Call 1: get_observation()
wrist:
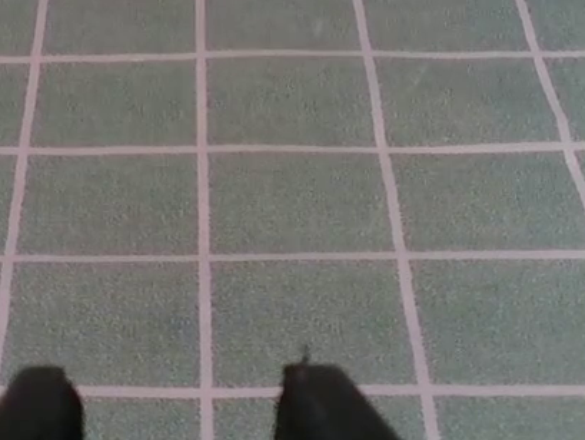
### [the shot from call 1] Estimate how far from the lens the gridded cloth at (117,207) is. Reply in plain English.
The gridded cloth at (117,207) sits about 0.328 meters away.

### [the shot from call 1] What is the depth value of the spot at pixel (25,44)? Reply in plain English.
Maybe 0.371 meters.

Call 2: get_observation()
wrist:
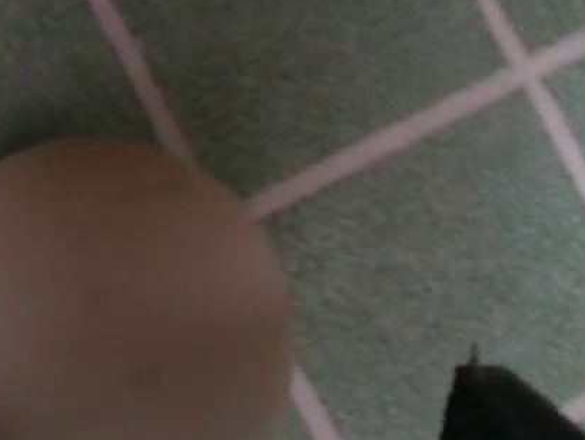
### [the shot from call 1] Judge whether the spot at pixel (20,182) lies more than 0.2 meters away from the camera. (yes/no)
yes

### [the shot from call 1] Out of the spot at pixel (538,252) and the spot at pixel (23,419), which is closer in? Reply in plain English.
The spot at pixel (23,419) is closer.

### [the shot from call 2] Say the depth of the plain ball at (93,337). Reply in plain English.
0.118 meters, roughly.

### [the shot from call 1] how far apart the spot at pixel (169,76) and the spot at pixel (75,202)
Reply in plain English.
roughly 0.056 meters

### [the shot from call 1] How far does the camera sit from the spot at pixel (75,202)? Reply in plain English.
The spot at pixel (75,202) sits about 0.328 meters away.

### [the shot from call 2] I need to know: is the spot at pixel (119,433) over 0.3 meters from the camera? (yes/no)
no

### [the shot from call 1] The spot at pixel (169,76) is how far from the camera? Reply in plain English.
Roughly 0.364 meters from the viewpoint.

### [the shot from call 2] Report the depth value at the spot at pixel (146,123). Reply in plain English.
I'd say 0.155 meters.

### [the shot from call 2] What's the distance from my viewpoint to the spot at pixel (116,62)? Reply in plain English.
Its depth is about 0.155 meters.

